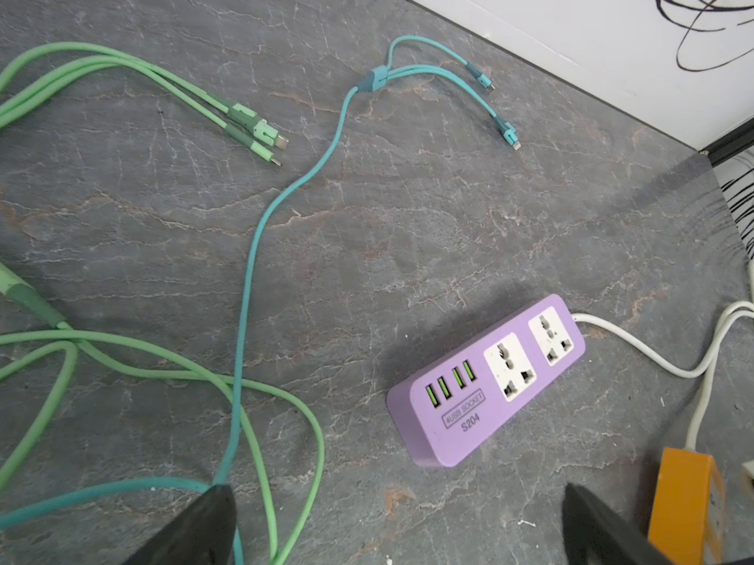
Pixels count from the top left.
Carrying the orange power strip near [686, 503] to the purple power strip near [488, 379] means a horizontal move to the left in the frame.
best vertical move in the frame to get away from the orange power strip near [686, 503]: up
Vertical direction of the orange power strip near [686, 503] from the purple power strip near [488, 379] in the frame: down
